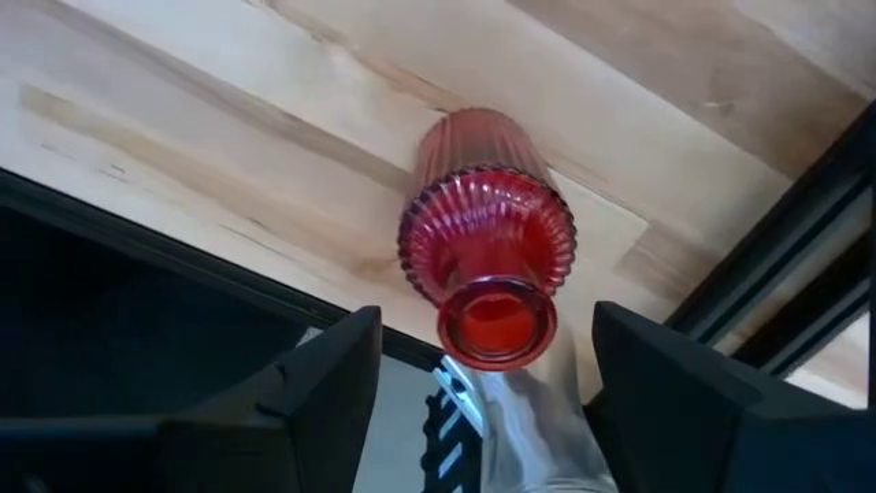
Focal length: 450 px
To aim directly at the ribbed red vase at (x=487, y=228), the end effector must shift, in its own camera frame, up.
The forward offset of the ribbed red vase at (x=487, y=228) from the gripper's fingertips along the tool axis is 4 centimeters.
